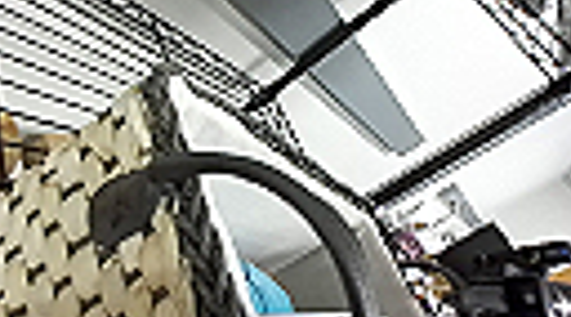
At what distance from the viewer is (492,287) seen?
1.344 ft

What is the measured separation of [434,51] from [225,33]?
60.1cm

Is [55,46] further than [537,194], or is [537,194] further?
[537,194]

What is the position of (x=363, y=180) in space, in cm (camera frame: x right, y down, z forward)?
(33.1, 9.6, 170.2)

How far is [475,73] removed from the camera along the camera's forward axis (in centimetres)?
128.0

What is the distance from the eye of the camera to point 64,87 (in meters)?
0.687

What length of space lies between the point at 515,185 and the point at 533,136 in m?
1.219

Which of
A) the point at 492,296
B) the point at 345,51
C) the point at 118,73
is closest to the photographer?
the point at 492,296

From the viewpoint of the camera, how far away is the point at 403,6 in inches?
34.47

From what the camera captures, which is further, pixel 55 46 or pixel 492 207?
pixel 492 207

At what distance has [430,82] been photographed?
3.979 feet

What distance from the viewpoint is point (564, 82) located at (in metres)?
0.579

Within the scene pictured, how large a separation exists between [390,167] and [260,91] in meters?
1.002

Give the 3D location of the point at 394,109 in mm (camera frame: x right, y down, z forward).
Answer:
(324, -145, 1193)

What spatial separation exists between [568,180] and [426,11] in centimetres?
384.5

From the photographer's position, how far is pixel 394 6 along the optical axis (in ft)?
2.829

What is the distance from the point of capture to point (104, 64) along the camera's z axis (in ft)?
2.282

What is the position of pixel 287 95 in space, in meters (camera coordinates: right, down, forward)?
(0.005, -0.153, 0.988)

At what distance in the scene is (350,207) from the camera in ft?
1.412

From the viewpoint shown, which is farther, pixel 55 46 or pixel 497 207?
pixel 497 207

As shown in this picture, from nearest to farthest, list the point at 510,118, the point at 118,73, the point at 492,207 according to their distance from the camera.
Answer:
the point at 510,118, the point at 118,73, the point at 492,207

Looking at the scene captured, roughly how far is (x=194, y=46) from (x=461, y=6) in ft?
2.149

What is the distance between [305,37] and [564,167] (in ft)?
12.197
